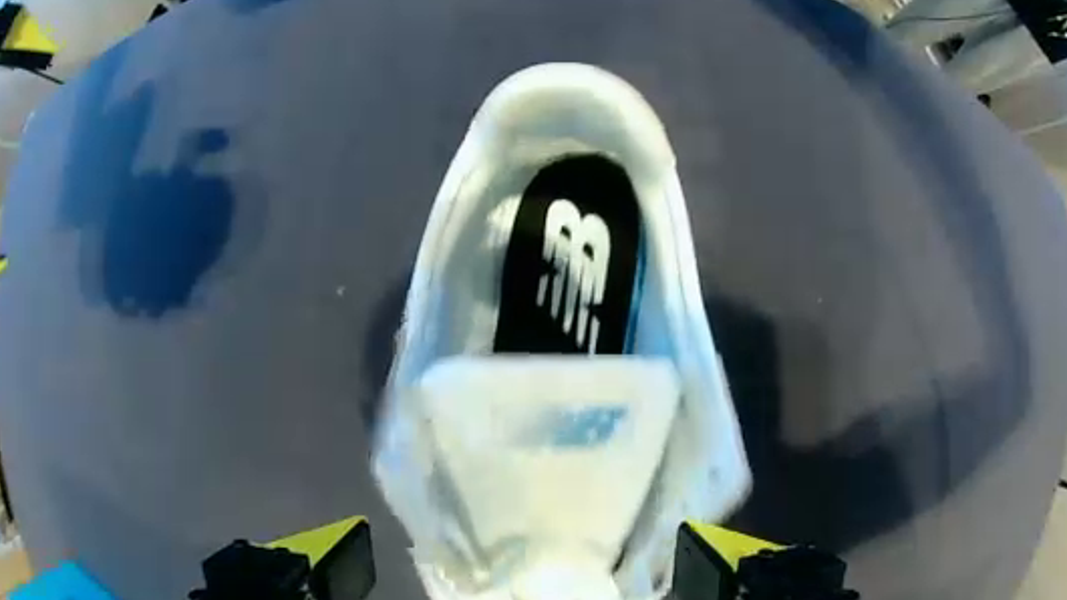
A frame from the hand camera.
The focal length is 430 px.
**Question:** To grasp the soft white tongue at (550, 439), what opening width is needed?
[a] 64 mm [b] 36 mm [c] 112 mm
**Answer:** a

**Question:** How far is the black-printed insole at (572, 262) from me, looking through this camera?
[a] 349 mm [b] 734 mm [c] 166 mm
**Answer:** c

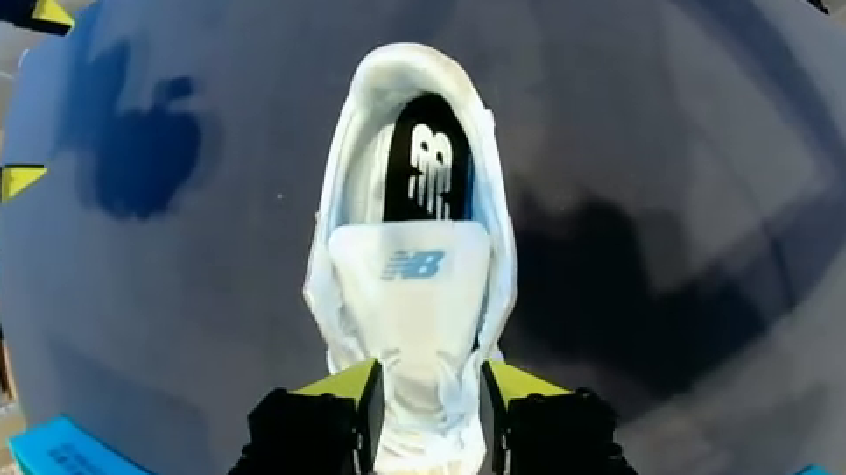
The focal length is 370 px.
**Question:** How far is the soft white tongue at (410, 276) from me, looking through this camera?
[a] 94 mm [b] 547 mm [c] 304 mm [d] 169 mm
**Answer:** d

